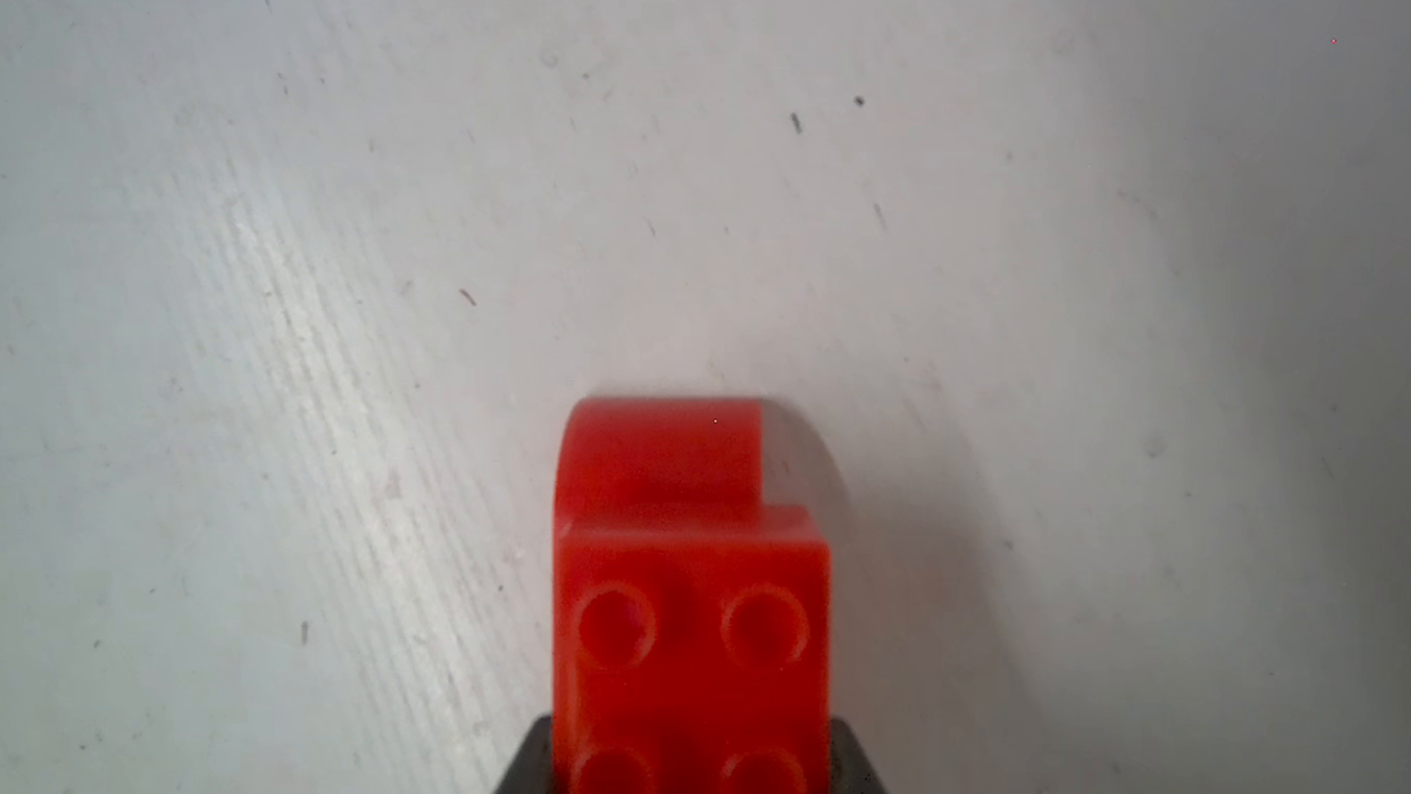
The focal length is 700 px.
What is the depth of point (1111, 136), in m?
0.120
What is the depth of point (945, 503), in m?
0.120
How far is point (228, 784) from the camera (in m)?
0.130
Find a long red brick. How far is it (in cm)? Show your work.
Position in the image: (691, 638)
Edges: (554, 692), (828, 692)
Span in pixels = 828 - 554 = 274 px
Real span ≈ 3.1 cm
Distance = focal length × real span / span in pixels = 700 × 3.1 / 274 = 7.9 cm
